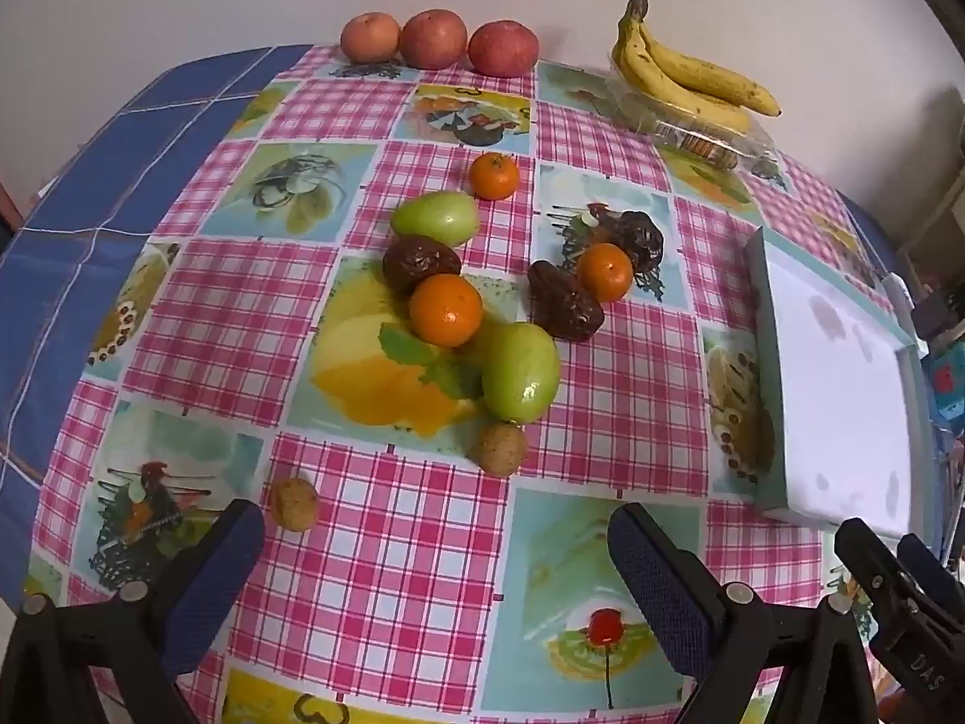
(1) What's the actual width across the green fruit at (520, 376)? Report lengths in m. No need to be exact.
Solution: 0.04 m
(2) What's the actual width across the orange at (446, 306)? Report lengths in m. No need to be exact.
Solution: 0.04 m
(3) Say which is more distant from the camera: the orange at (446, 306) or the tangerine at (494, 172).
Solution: the tangerine
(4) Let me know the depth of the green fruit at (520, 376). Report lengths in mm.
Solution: 186 mm
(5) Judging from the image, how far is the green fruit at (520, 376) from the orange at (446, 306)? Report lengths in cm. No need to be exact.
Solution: 5 cm
